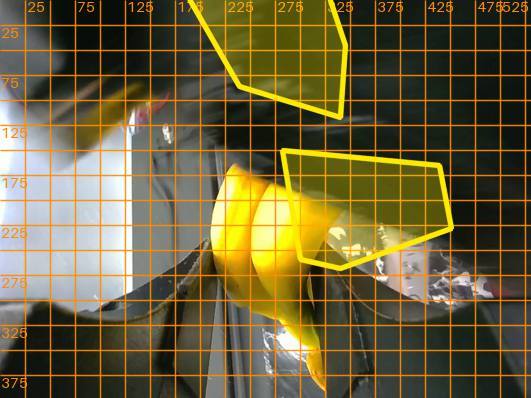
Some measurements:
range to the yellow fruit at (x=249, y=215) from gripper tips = 3.8 centimetres
